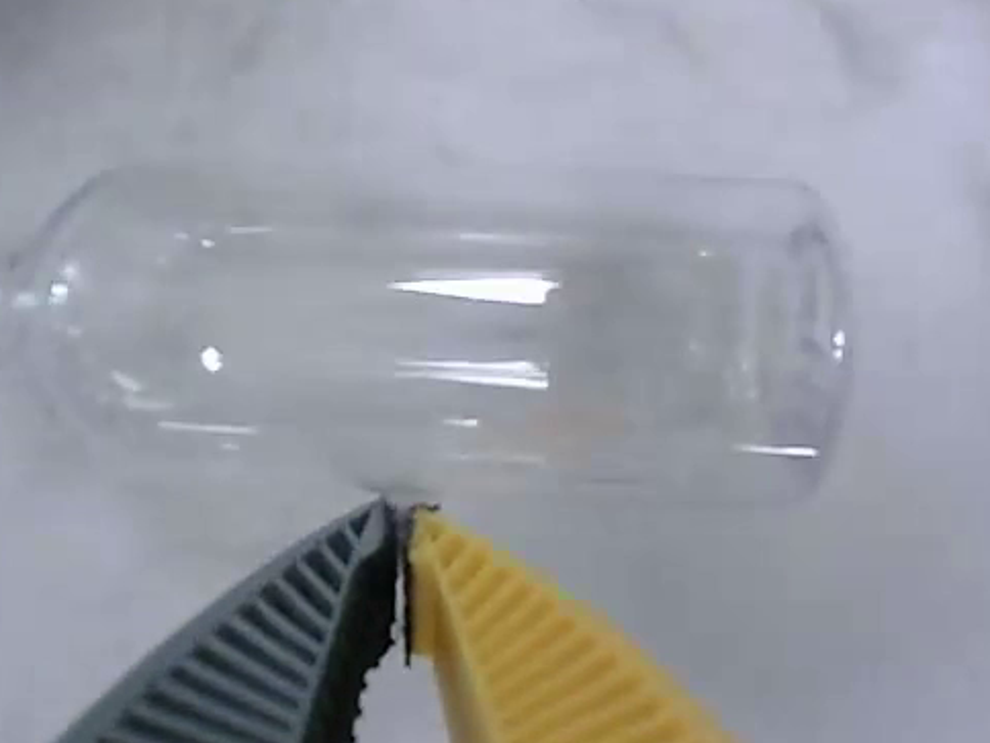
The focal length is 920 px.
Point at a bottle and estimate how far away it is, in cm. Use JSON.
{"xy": [637, 336], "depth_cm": 14.9}
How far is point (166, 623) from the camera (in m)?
0.170
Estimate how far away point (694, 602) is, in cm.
16.1
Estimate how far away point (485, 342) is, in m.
0.152
